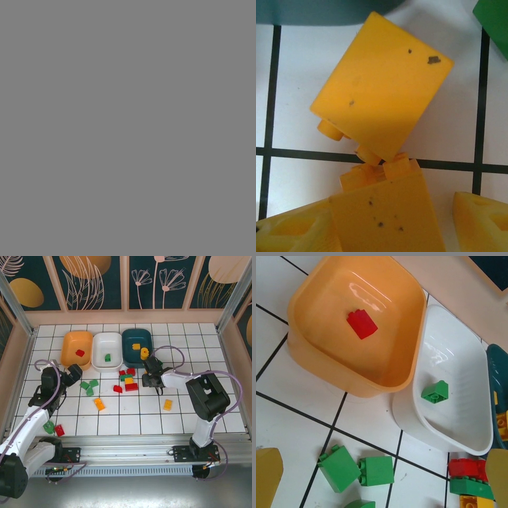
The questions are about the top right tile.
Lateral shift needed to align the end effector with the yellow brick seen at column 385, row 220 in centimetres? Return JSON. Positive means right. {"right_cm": -0.5}
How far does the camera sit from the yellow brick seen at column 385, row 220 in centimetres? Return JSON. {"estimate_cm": 6.6}
